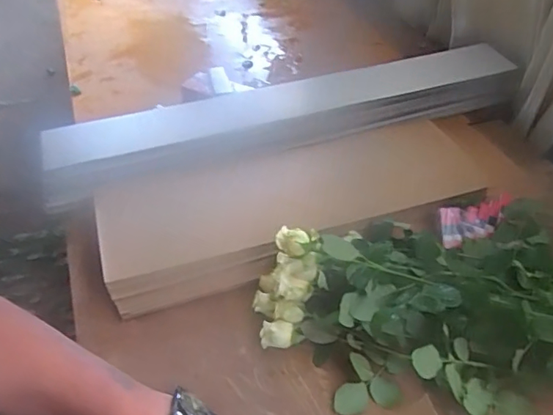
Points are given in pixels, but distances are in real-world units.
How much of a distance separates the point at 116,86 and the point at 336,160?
1.741 feet

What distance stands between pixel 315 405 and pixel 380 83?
646 mm

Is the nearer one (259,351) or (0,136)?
(259,351)

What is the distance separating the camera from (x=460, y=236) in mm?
818

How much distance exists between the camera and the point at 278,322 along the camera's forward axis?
2.291 ft

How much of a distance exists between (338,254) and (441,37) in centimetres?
86.4

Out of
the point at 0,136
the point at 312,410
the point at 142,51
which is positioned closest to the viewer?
the point at 312,410

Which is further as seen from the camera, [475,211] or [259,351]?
[475,211]

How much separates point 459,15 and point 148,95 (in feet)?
2.643

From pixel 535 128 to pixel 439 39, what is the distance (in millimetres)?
395

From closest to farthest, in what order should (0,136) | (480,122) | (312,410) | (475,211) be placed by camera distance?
(312,410) → (475,211) → (480,122) → (0,136)

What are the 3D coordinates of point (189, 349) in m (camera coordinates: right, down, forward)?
(-0.122, 0.199, 0.716)

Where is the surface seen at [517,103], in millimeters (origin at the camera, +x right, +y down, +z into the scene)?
(510, -221, 1079)

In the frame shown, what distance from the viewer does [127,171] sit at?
34.91 inches

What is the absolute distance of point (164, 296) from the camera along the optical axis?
752mm

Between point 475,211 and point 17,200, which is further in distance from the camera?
point 17,200

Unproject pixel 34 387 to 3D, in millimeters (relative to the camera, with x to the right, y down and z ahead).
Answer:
(-189, 141, 399)

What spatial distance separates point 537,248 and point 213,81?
704mm

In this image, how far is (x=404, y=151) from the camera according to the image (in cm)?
95.3

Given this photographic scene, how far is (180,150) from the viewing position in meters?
0.933

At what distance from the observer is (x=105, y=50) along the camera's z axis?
1.231 meters

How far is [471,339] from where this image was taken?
691 mm

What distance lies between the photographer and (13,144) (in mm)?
2107
